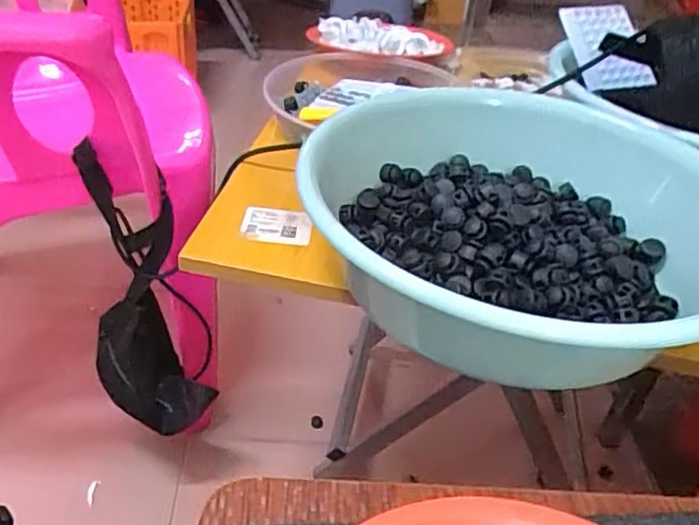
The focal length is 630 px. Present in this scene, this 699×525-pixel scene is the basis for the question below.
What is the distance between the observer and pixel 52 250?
4.101ft

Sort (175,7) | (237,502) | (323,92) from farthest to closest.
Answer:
1. (175,7)
2. (323,92)
3. (237,502)

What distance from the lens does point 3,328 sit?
1.168 meters

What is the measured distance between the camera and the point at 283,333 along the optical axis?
44.84 inches

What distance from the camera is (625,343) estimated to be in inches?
13.11

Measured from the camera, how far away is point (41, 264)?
4.051 feet

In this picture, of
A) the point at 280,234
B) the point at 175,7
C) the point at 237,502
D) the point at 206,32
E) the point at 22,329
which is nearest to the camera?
the point at 237,502

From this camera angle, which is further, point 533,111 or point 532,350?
point 533,111

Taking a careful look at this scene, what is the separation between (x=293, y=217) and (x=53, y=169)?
358mm

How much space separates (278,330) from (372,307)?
77.0 cm

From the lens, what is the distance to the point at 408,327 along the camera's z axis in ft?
1.256

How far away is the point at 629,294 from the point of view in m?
0.469

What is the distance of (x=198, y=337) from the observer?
839 mm

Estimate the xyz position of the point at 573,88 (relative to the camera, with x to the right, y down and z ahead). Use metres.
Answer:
(0.209, -0.164, 0.615)

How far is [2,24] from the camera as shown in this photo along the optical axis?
58.0 cm

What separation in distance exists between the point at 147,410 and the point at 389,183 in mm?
502

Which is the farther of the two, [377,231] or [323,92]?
[323,92]

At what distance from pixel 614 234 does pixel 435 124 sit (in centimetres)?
16.9

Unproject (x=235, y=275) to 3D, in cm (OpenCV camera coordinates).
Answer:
(-9.2, 1.1, 49.8)

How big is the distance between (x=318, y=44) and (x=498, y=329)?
2.197ft

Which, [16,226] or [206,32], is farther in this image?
[206,32]

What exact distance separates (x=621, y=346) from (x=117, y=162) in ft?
1.956

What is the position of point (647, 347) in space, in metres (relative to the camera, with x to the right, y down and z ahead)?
(0.148, 0.042, 0.335)
